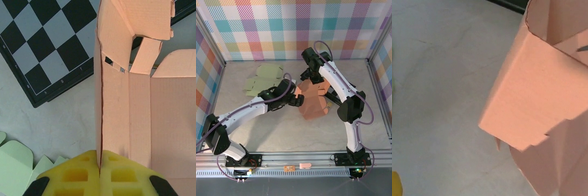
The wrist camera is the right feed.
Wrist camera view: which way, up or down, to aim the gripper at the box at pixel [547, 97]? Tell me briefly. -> Up, as the camera sees it.
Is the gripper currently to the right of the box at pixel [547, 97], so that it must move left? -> No.
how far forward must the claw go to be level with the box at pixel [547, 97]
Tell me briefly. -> Something like 1.0 inches.
